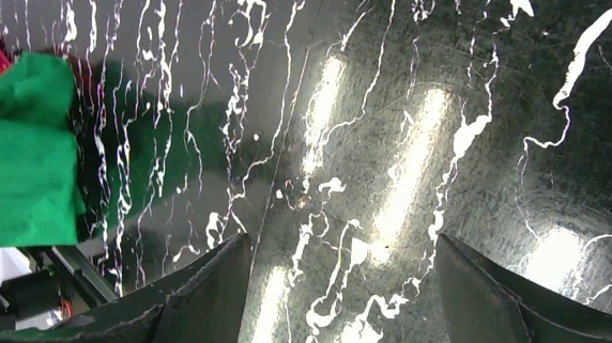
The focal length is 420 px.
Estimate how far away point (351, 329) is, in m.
0.31
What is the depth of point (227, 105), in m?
0.34
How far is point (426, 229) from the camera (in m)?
0.26
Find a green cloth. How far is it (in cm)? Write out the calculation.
Pixel: (41, 201)
Edges: (42, 53), (42, 244)
Size in the image = 244 − 53 = 191 px
Actual size ≈ 23.0 cm
Depth = focal length × actual size ÷ size in the image = 420 × 23.0 ÷ 191 = 50.6 cm
